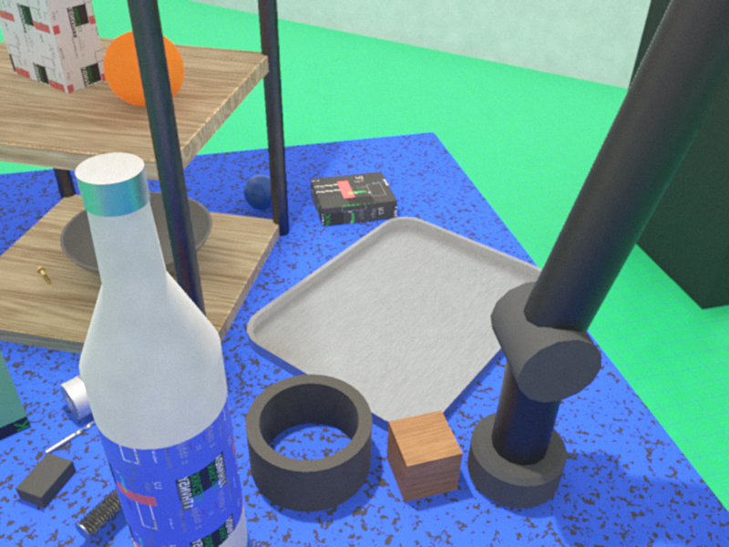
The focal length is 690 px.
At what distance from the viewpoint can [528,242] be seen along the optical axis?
206.7 centimetres

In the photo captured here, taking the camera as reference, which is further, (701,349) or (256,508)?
(701,349)

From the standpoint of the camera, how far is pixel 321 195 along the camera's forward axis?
838mm

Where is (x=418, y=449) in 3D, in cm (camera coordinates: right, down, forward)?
(4.0, 13.1, 51.1)

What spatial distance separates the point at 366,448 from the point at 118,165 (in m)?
0.293

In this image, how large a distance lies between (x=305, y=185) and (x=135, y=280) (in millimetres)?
588

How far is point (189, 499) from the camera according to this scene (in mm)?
408

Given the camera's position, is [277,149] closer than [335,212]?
Yes

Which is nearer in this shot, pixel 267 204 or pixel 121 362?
pixel 121 362

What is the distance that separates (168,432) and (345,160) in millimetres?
650

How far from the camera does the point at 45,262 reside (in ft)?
2.416

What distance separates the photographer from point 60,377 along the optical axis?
62.3 cm

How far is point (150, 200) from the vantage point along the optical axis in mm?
782

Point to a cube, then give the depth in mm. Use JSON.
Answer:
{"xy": [423, 456], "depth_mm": 507}

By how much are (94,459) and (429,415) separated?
270mm

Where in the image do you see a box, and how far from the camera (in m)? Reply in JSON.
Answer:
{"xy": [353, 199], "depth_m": 0.833}

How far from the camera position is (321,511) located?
0.518 metres

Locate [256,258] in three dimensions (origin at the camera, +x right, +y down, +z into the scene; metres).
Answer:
(-0.117, -0.016, 0.749)

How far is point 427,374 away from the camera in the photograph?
631 mm
